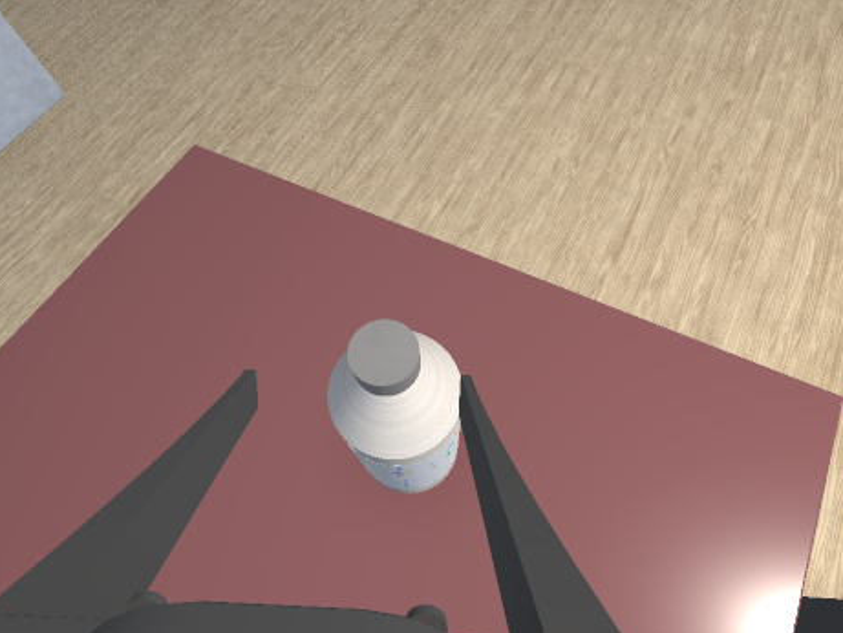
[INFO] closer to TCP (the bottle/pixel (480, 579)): the bottle
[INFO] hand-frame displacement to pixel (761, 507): 9.2in to the right / 4.9in down / 4.7in forward
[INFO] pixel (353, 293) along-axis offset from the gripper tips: 9.7in
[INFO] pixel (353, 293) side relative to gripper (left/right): left
